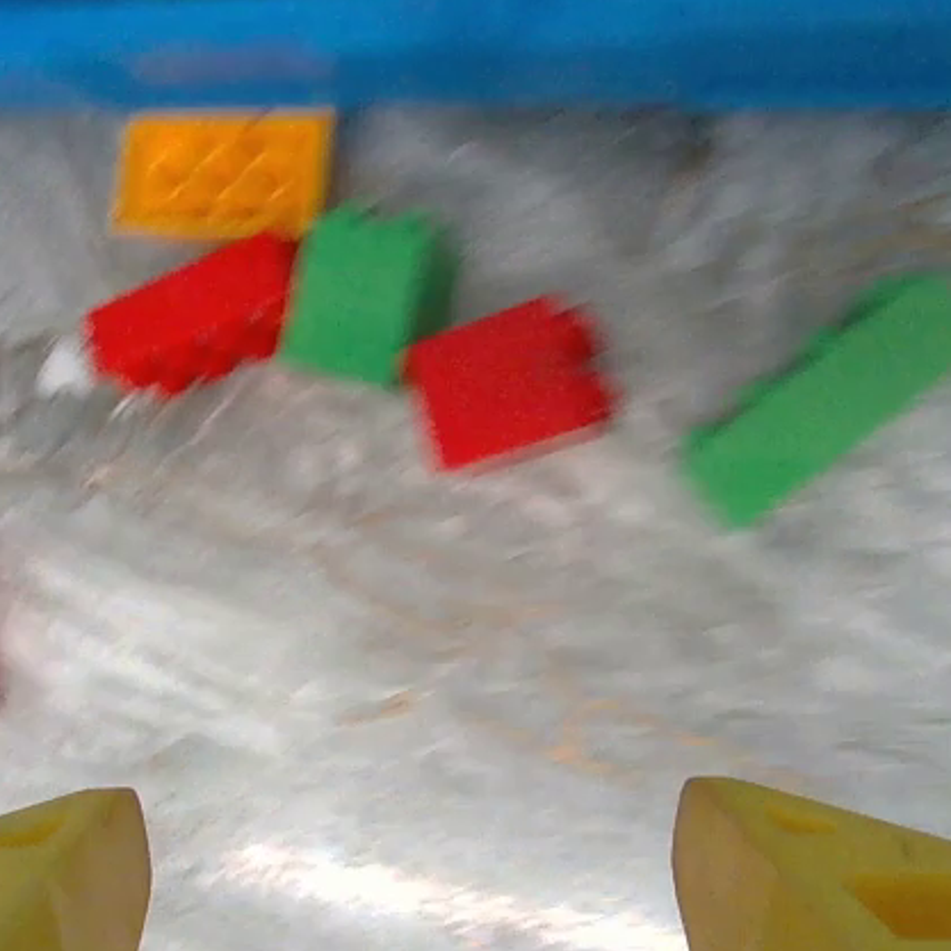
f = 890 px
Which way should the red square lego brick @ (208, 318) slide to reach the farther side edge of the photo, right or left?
right
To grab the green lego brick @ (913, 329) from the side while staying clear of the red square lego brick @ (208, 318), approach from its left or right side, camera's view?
right
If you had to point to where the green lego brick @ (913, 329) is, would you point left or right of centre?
right
